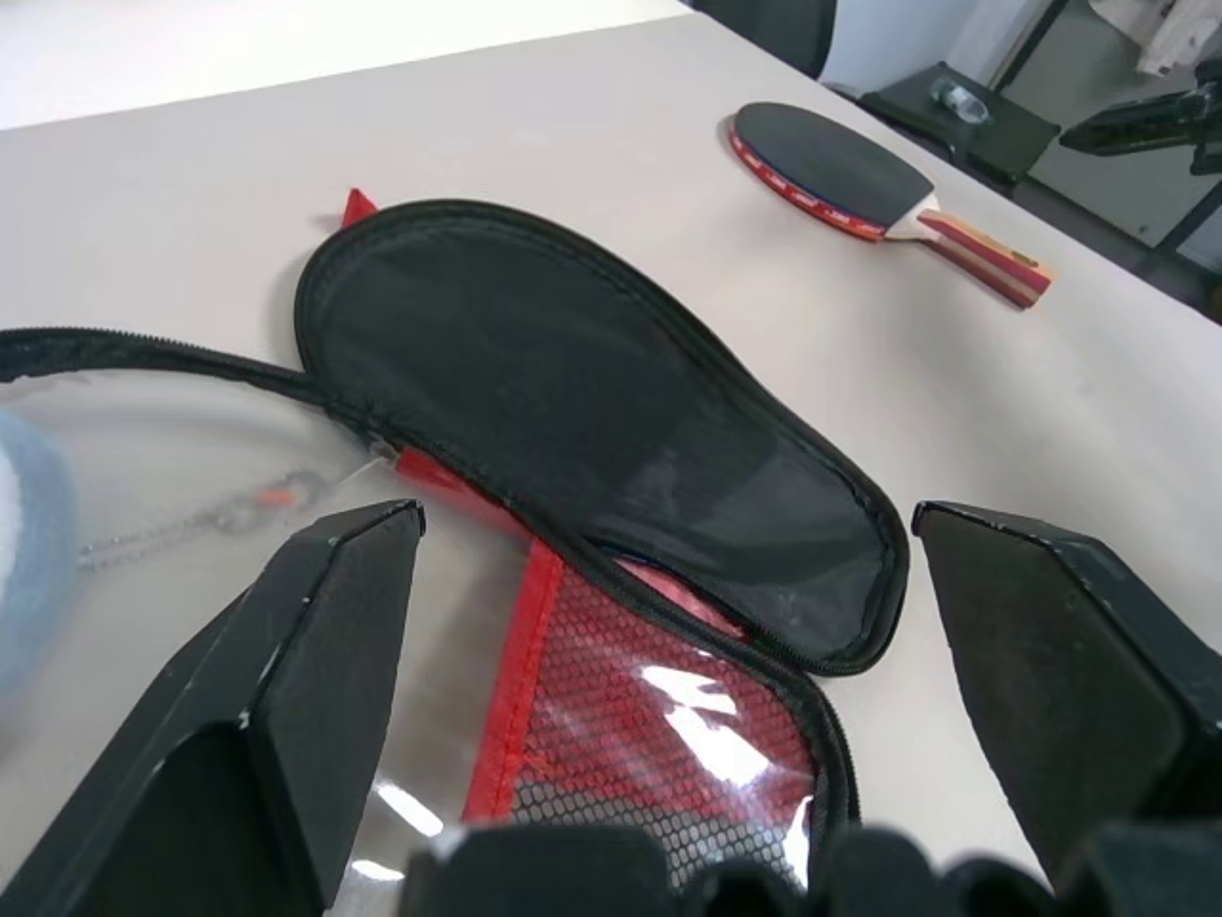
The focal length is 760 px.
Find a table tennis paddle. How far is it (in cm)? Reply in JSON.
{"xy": [850, 182], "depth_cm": 50.9}
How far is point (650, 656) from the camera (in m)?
0.193
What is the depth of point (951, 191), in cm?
58.3
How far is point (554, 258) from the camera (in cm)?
31.1
